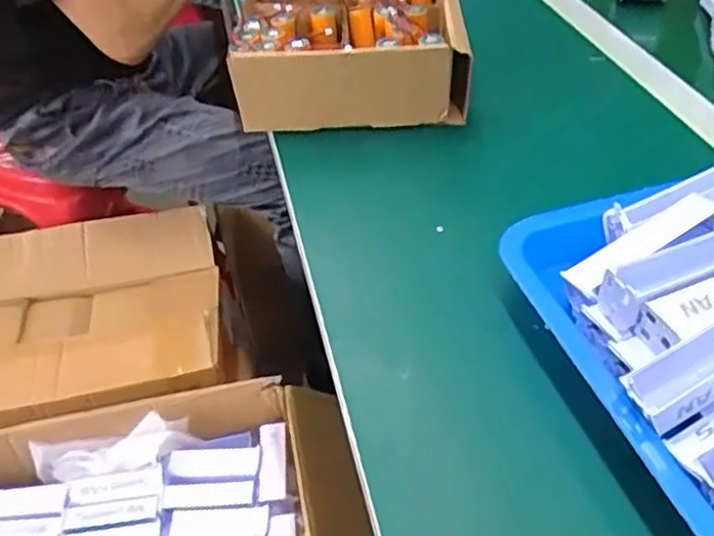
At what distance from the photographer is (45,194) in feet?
3.988

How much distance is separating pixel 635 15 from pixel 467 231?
1.344 feet

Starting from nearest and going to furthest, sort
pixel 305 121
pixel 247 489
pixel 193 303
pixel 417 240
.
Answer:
pixel 305 121, pixel 417 240, pixel 247 489, pixel 193 303

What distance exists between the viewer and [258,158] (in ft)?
3.476

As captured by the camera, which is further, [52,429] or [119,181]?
[119,181]

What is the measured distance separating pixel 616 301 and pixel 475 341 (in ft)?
1.209

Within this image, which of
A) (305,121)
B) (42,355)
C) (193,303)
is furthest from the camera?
(193,303)

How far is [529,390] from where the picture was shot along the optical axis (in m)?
0.748

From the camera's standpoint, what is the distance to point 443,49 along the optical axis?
1.924 ft

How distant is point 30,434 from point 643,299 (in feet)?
2.338

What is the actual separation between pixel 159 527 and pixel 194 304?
42.2 centimetres

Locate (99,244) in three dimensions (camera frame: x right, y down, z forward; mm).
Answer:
(-410, -38, 1142)

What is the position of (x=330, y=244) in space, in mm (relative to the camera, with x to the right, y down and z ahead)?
(-26, -23, 703)

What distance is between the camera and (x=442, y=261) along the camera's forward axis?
0.725 m

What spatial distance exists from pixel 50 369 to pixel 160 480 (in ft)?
0.989

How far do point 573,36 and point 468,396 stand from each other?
410 mm

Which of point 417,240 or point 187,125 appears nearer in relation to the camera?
point 417,240

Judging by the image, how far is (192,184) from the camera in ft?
3.660

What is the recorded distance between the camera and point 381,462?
82.6cm

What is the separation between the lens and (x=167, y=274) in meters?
1.123

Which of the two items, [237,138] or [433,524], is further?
[237,138]

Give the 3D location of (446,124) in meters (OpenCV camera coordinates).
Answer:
(0.080, -0.129, 0.634)

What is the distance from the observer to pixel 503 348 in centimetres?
73.8
